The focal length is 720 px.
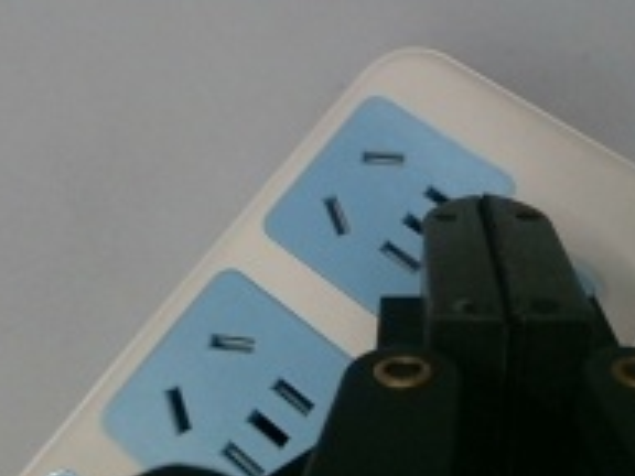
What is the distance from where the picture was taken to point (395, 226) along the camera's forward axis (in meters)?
0.126

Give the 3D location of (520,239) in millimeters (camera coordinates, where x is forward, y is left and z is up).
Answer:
(85, -25, 0)

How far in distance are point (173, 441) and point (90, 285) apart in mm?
59

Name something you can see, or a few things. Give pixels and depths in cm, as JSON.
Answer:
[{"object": "power strip", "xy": [368, 252], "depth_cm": 12.6}]

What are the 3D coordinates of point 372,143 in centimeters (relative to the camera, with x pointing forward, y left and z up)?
(13.3, -1.0, 1.8)

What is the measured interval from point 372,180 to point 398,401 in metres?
0.070

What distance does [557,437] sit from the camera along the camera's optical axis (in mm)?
72

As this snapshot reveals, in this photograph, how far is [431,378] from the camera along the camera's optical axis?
67 millimetres

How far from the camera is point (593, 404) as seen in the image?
0.209ft

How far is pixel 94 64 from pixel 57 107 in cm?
1.4

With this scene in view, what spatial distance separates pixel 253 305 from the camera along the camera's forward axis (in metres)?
0.128

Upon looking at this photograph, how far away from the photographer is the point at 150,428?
12.5 centimetres

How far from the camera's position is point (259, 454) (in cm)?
11.9

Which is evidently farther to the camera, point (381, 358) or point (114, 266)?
point (114, 266)

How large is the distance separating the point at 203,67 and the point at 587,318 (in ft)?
0.448

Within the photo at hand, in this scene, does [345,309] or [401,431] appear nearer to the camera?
[401,431]

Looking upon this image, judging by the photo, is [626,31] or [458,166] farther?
[626,31]

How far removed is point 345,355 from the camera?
0.121 meters
